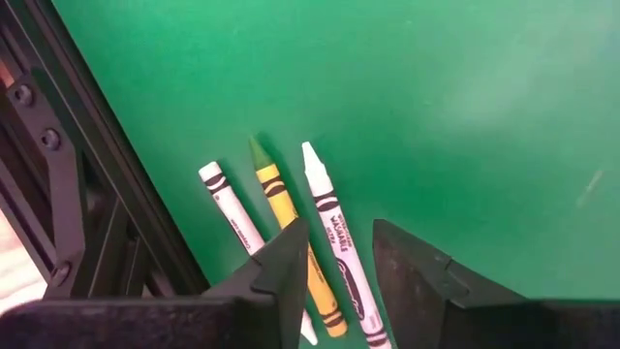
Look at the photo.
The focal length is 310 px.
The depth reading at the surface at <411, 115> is 0.11m.
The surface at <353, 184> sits 0.12m from the camera.
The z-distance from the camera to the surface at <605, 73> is 0.09m.
